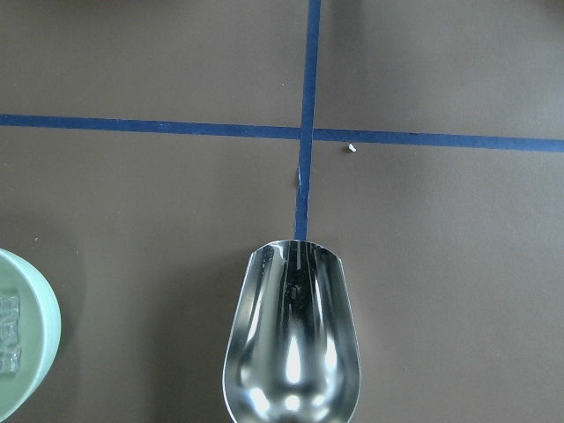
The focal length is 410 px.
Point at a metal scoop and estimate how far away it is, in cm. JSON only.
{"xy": [293, 367], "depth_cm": 30.1}
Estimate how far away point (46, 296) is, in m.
0.318
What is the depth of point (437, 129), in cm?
33.6
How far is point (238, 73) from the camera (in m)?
0.347
